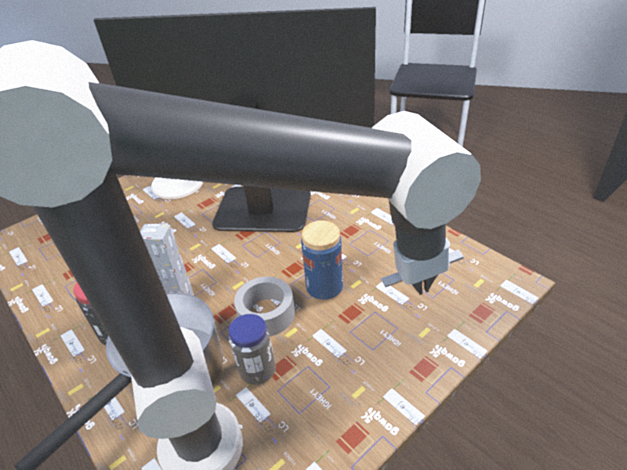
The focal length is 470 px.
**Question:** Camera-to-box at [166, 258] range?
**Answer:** 0.817 m

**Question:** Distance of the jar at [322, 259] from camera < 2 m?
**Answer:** Yes

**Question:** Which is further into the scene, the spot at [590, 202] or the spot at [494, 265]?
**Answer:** The spot at [590, 202]

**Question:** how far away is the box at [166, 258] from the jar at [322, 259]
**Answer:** 0.270 m

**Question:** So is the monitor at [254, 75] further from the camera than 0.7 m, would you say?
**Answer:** Yes

